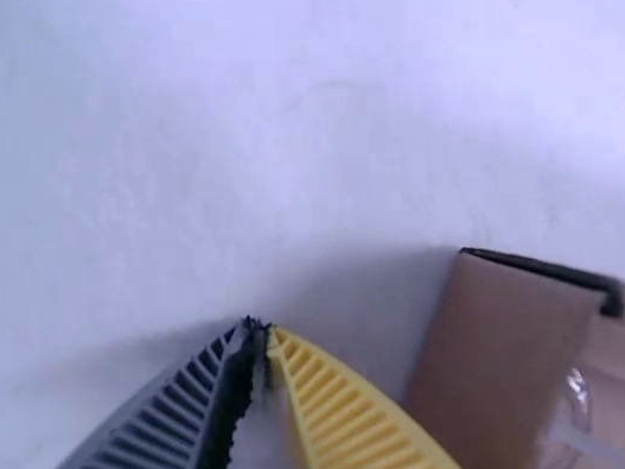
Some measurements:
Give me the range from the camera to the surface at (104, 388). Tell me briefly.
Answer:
Maybe 14.2 centimeters.
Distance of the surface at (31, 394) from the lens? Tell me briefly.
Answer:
Approximately 13.9 centimeters.
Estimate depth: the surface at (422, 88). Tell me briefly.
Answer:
Depth: 14.6 centimeters.
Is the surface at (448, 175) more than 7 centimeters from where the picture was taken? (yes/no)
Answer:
Yes.
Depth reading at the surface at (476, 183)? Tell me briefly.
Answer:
About 15.2 centimeters.
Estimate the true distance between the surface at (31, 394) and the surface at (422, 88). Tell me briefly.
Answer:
The distance is about 13.3 centimeters.
